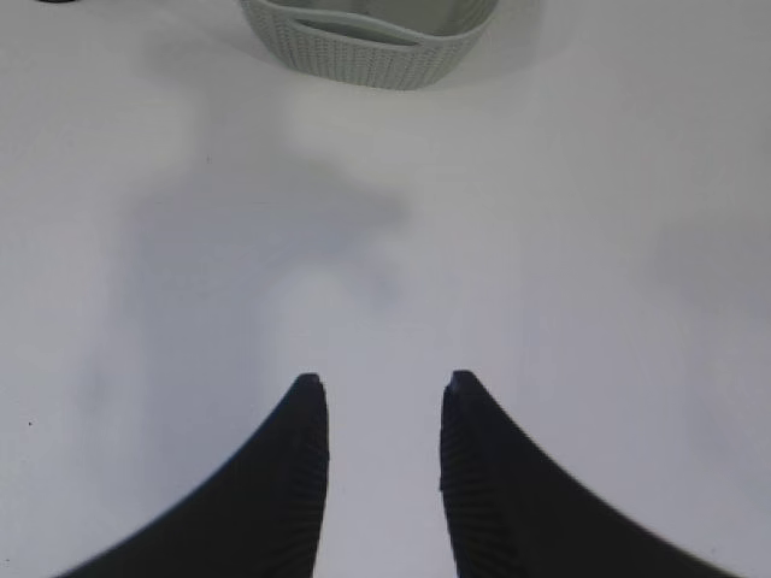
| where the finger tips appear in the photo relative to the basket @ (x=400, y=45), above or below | below |
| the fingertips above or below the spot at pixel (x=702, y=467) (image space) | above |
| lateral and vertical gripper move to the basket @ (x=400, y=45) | 0.6 inches right and 2.0 inches up |
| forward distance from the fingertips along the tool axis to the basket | 9.7 inches |
